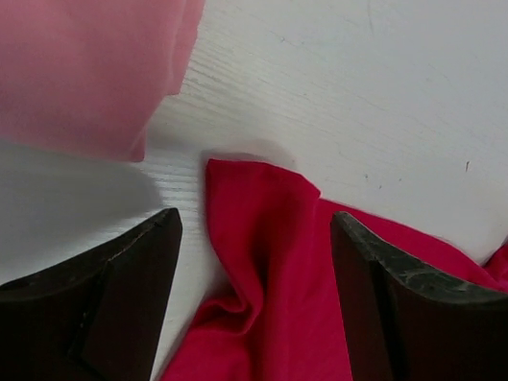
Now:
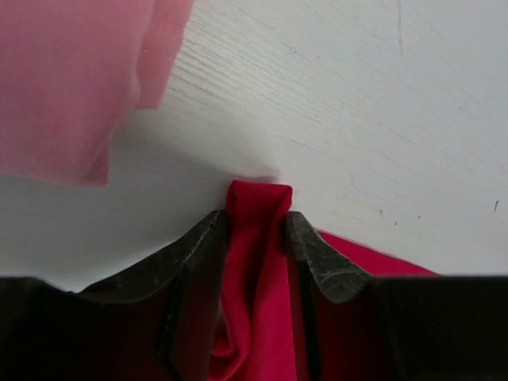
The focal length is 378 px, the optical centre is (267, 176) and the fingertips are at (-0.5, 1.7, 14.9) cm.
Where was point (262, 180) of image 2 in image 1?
[264, 154]
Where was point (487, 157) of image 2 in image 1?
[454, 122]
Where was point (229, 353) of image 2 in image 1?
[243, 310]
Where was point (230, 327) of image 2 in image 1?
[239, 288]
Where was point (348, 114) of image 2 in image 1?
[331, 91]
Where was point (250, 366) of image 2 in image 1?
[267, 321]
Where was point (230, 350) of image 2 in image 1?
[243, 308]
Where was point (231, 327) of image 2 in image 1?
[240, 288]
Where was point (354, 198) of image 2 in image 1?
[343, 165]
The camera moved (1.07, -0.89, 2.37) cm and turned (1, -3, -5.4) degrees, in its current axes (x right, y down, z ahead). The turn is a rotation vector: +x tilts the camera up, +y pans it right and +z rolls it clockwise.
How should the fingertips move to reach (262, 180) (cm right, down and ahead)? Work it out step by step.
Same point in image 1: (264, 154)
Lens distortion: small
Corrected for the turn = (264, 154) rotated by (-1, 3, 5.4) degrees = (286, 161)
Parallax in x = 286 − 262 = 24 px
Pixels from centre = 286 − 267 = 19 px
Depth = (focal length × move right − pixels from centre × move ahead) ÷ parallax = (378 × 1.07 − 19 × 2.37) ÷ 24 = (404.46 − 45.03) ÷ 24 = 359.43 ÷ 24 = 15.0 cm
Right of the camera = (x − centre x) × depth ÷ focal length = (262 − 267) × 15.0 ÷ 378 = -0.2 cm
Down from the camera = (y − centre y) × depth ÷ focal length = (180 − 176) × 15.0 ÷ 378 = 0.2 cm
Offset = (right, down, depth) − fingertips = (-0.2, 0.2, 15.0) − (-0.5, 1.7, 14.9) = (0.3, -1.5, 0.1) cm
Between the fingers? maybe
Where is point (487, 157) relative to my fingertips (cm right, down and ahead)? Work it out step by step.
Same point in image 1: (454, 122)
Lens distortion: small, but there's too little parallax to triangulate reliably
Depth by eye ≈ 23.7 cm
Right of the camera = (x − centre x) × depth ÷ focal length = (487 − 267) × 23.7 ÷ 378 = 13.8 cm
Down from the camera = (y − centre y) × depth ÷ focal length = (157 − 176) × 23.7 ÷ 378 = -1.2 cm
Offset = (right, down, depth) − fingertips = (13.8, -1.2, 23.7) − (-0.5, 1.7, 14.9) = (14.3, -2.9, 8.8) cm
Between the fingers? no
